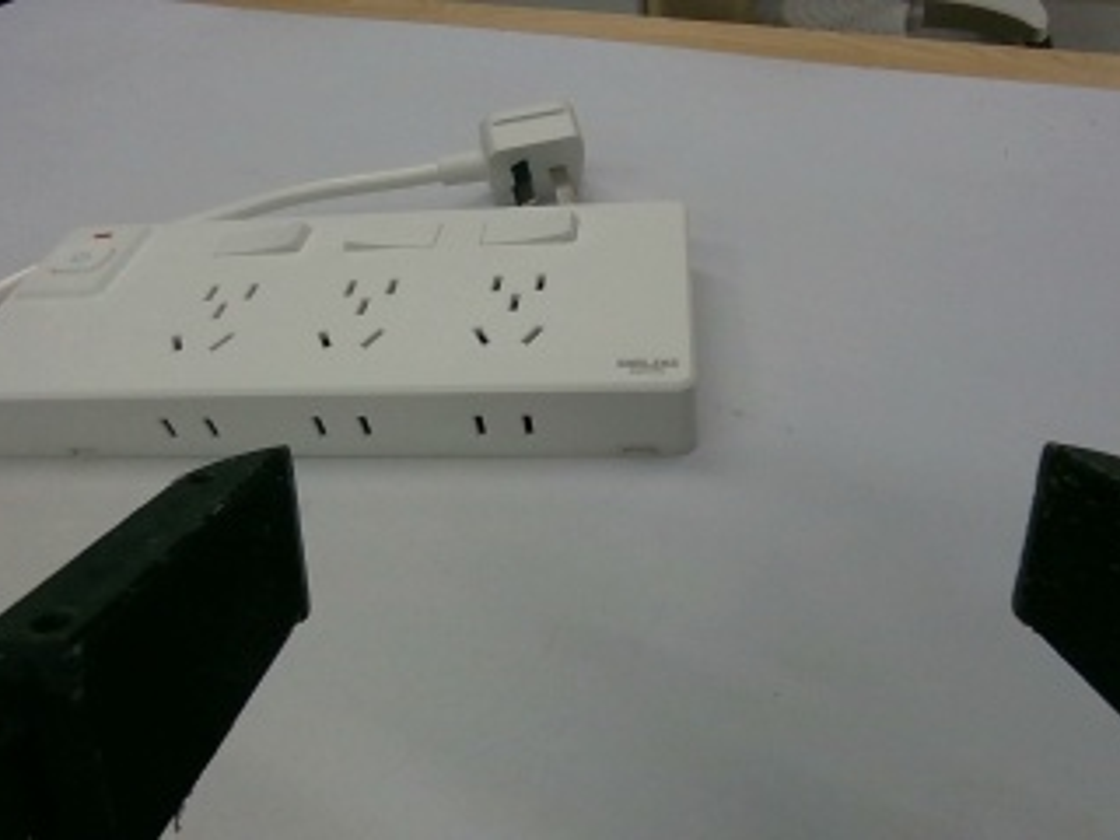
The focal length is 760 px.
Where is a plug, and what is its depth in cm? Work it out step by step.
Location: (533, 134)
Edges: (489, 165), (582, 147)
Apparent size = sqrt((582 - 489)**2 + (165 - 147)**2) = 95 px
Physical size ~ 3.4 cm
Distance = focal length * physical size / apparent size = 760 * 3.4 / 95 = 27.2 cm
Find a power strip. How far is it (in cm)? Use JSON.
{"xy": [460, 330], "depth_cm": 20.6}
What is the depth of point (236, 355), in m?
0.207
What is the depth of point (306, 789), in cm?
14.9
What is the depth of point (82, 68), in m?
0.447
